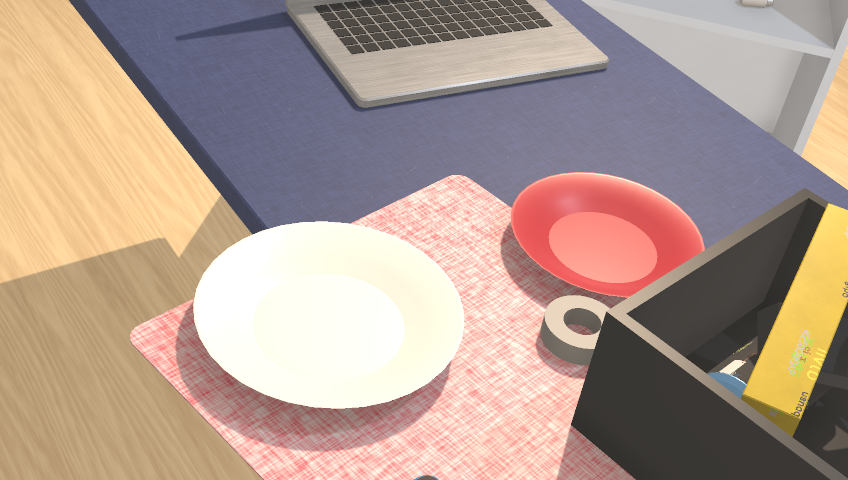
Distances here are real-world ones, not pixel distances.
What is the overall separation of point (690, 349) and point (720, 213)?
0.725 ft

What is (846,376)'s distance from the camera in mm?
807

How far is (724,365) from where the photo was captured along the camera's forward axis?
0.827m

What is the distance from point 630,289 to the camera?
37.65 inches

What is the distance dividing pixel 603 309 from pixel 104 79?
1.934 metres

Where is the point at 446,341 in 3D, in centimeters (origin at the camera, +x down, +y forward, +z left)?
(8.0, 86.8, -1.8)

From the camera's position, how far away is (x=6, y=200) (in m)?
2.201

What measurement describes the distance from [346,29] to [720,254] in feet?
1.889

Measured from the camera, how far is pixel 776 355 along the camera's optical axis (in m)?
0.751

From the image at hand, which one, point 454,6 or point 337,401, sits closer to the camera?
point 337,401

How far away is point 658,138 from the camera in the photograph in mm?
1177

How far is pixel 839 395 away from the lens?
2.954ft

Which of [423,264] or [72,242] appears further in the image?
[72,242]

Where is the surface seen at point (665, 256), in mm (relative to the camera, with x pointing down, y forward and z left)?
(15, 1007, -221)

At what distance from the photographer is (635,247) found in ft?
3.335

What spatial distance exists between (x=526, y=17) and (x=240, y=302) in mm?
604

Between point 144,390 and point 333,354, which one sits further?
point 144,390
